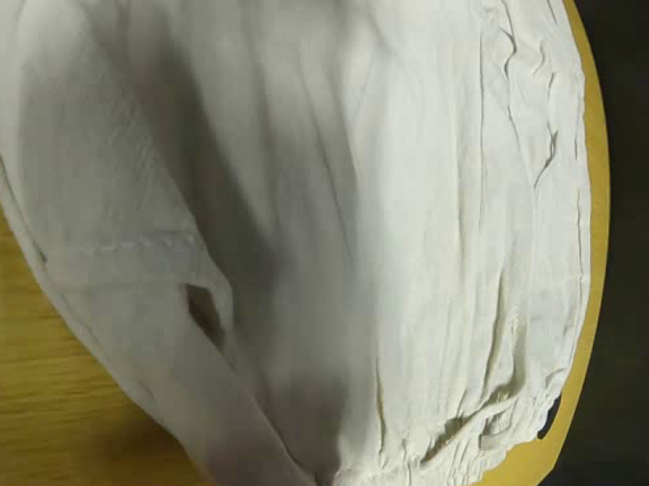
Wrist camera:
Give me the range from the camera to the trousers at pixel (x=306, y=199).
0.116 metres
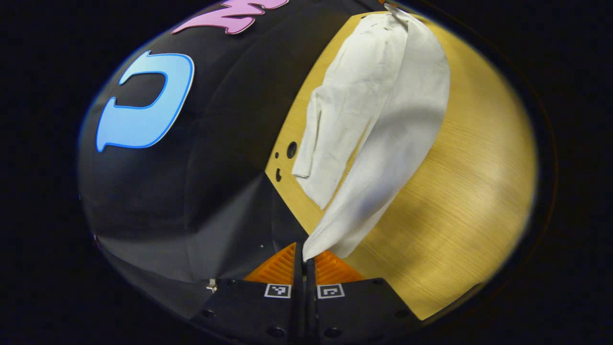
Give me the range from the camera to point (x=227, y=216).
0.444 metres
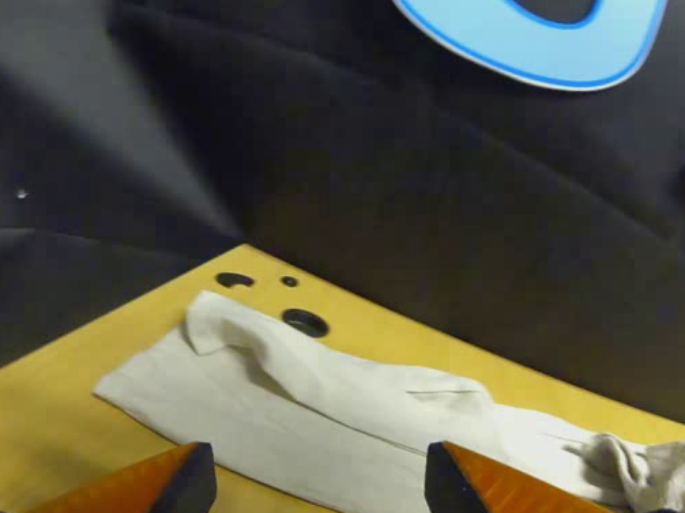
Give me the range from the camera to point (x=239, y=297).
0.449 metres
